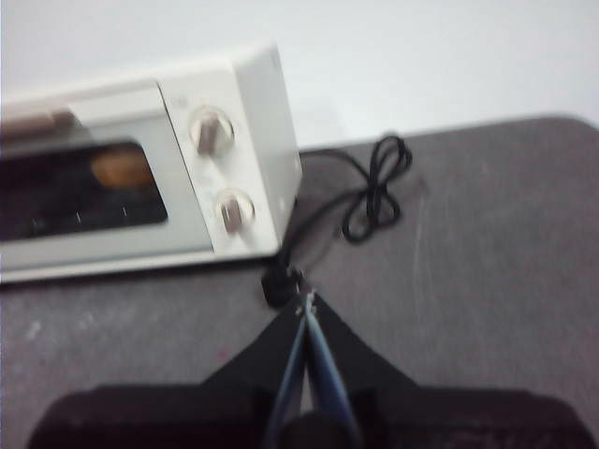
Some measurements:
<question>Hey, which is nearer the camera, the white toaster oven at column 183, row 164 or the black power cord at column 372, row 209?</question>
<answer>The nearer one is the white toaster oven.</answer>
